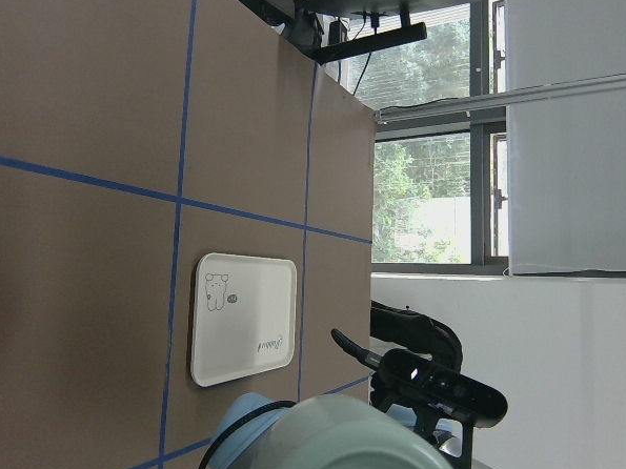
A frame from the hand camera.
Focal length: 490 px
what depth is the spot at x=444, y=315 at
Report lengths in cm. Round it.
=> 232 cm
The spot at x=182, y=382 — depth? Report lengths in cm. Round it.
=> 78 cm
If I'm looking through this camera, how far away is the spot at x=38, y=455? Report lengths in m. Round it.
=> 0.58 m
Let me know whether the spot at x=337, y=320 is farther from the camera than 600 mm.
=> yes
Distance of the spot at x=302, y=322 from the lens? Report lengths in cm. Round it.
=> 111 cm
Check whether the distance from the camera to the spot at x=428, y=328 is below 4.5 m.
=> yes
